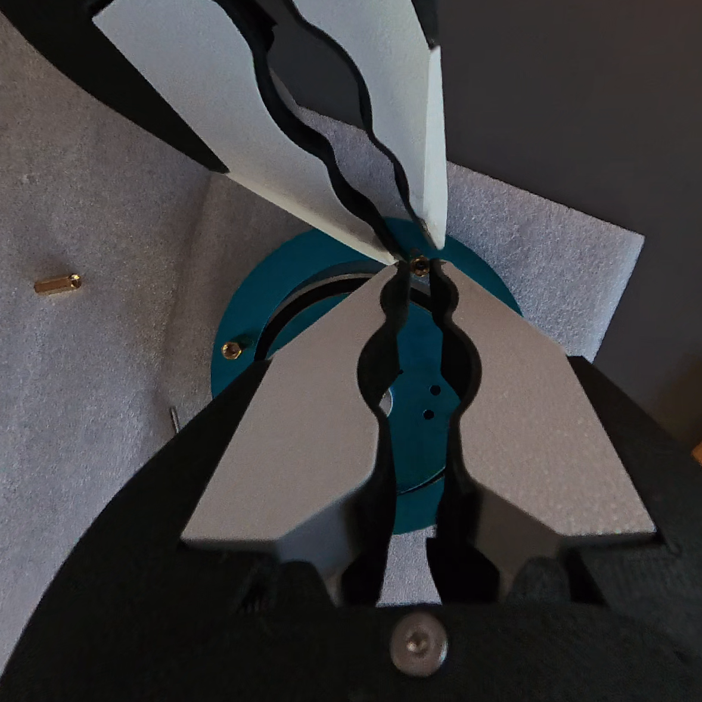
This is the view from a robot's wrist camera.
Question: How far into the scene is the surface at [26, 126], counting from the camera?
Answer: 8.0 inches

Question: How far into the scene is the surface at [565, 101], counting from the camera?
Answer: 6.6 inches

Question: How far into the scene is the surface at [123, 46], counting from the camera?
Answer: 4.3 inches

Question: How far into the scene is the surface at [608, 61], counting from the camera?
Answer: 6.4 inches

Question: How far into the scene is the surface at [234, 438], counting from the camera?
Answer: 3.3 inches

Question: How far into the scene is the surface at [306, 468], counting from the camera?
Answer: 3.1 inches

